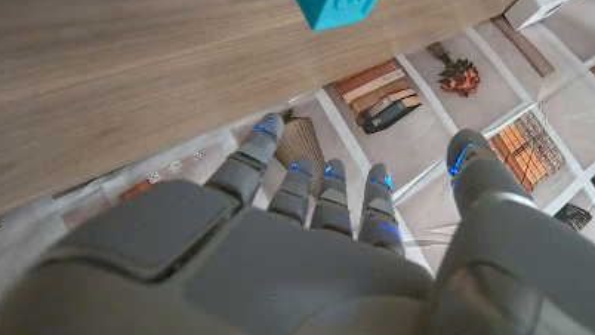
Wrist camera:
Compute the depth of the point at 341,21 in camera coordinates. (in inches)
About 9.6 inches

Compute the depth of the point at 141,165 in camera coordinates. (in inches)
About 16.6 inches

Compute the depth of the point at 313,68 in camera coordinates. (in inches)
About 16.6 inches

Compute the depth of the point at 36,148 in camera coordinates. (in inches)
About 12.3 inches

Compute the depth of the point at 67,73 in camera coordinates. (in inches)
About 9.9 inches

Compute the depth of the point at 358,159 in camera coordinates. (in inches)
About 18.2 inches

